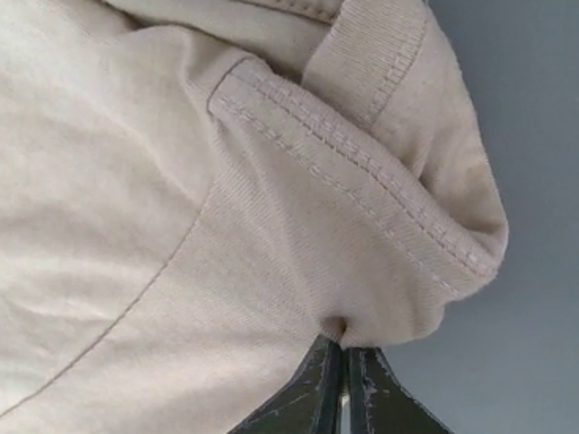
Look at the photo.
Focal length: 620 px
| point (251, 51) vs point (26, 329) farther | Point (26, 329). |
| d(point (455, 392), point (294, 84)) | 8.9cm. |
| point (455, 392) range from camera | 15.6cm. |
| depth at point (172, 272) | 15.1cm. |
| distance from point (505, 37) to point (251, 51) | 5.3cm. |
